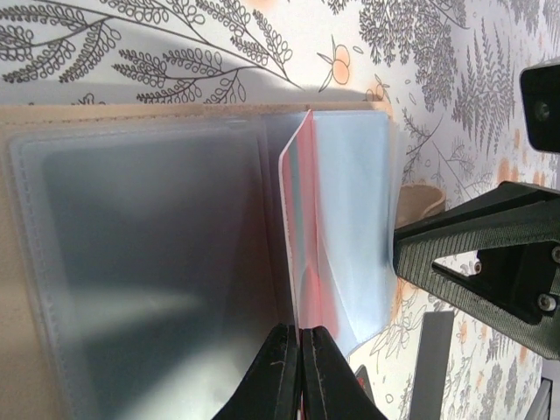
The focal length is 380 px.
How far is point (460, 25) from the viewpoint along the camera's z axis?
23.0cm

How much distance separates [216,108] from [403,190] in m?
0.115

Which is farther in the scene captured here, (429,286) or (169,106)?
(429,286)

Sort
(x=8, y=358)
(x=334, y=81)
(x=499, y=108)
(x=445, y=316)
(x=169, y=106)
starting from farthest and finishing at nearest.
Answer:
(x=499, y=108), (x=445, y=316), (x=334, y=81), (x=169, y=106), (x=8, y=358)

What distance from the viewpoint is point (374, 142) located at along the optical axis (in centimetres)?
14.7

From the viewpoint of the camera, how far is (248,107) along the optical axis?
0.114 metres

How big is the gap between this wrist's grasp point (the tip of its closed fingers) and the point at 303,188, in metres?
0.049

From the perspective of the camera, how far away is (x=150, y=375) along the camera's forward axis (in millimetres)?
96

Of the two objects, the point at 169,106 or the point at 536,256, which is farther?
the point at 536,256

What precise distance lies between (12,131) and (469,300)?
0.164 m

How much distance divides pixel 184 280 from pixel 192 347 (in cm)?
1.9

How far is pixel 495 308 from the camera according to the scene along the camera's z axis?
154mm

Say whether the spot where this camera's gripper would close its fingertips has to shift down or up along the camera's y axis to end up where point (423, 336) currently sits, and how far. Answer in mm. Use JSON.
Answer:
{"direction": "down", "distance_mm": 42}

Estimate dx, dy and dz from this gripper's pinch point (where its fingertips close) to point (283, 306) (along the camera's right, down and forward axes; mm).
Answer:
(-4, -3, 29)

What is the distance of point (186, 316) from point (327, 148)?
0.070 metres

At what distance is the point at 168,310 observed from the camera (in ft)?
0.321

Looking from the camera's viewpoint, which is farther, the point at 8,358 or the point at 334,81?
the point at 334,81

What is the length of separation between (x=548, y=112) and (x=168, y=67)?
0.555ft

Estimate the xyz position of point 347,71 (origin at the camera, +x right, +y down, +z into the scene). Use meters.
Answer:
(0.027, -0.055, 0.149)

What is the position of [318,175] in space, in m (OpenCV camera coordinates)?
(0.013, -0.012, 0.127)

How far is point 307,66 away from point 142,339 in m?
0.100

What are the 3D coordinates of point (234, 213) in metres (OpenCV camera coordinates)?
(-0.013, 0.001, 0.109)

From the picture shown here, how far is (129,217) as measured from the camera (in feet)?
0.294

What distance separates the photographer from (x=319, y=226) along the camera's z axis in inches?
5.13

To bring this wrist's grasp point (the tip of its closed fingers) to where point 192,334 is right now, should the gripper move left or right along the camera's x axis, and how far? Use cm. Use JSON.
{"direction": "left", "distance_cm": 2.9}

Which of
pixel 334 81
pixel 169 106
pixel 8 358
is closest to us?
pixel 8 358

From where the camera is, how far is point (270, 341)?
0.081 metres
